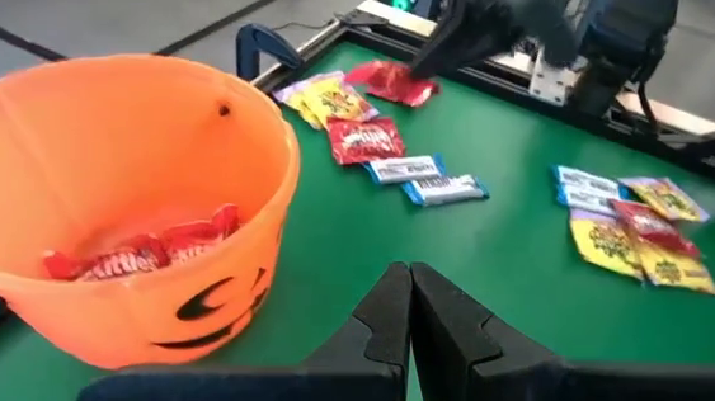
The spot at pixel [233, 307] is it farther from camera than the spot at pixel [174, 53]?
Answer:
No.
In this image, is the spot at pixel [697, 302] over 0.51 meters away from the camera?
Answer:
No.
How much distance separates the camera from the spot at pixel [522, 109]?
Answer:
Roughly 0.569 meters.
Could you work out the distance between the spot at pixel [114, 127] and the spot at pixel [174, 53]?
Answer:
Roughly 2.135 meters.
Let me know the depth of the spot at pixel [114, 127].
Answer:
Roughly 0.289 meters.
